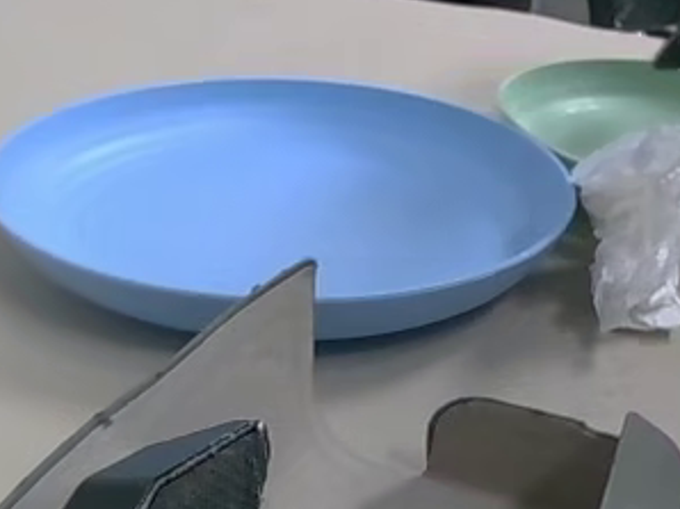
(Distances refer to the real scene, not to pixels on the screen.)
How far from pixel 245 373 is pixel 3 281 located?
0.508 ft

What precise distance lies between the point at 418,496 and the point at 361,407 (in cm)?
3.8

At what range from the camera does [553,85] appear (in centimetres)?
45.3

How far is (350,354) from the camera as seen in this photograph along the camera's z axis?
0.849 ft

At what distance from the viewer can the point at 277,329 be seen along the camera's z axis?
181 millimetres

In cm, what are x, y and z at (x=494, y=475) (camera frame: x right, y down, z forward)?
(3.5, 5.1, 20.2)

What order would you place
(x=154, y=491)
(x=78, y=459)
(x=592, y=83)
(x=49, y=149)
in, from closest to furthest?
(x=154, y=491), (x=78, y=459), (x=49, y=149), (x=592, y=83)

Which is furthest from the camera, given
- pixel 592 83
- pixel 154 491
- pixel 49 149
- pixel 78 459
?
pixel 592 83

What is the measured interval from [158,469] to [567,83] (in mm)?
414

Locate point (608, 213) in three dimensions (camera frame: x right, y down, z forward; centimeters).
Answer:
(8.6, -1.4, 28.5)

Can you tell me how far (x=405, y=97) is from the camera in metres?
0.39

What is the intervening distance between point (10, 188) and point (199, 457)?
0.23m

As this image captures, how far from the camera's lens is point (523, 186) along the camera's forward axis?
0.33 meters

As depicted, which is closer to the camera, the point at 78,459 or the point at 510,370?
the point at 78,459

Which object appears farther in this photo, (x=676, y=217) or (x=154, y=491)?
(x=676, y=217)

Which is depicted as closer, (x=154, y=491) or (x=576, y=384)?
(x=154, y=491)

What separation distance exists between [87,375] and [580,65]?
0.31 metres

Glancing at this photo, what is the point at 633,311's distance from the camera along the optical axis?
27.4 cm

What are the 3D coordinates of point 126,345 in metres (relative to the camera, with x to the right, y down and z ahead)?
(-0.060, 0.027, 0.269)

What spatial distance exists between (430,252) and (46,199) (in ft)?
0.41

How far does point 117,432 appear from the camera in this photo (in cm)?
13.4

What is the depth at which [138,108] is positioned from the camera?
0.38 meters

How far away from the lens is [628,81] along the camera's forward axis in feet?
1.54
